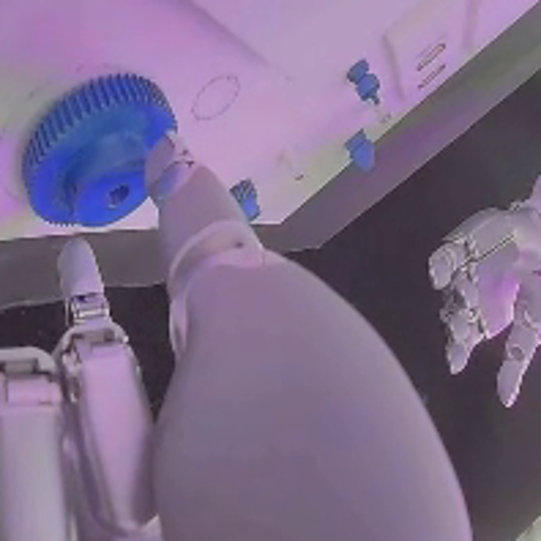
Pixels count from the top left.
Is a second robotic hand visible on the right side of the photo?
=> Yes, another robotic hand is visible on the right side.
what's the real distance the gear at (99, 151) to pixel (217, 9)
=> approx. 5.1 centimeters
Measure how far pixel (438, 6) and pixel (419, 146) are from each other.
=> approx. 36.5 centimeters
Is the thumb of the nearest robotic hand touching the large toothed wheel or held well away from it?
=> At or touching its edge
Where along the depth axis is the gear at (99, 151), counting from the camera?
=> approx. 10.8 centimeters
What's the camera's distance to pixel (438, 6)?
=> approx. 18.5 centimeters
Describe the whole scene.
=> A robotic hand with pale jointed fingers reaches toward a large blue gear on a light-coloured surface. A few small blue parts sit on the same surface, and another robotic hand is visible at the right against a dark background. The whole picture has a pink-purple tint.
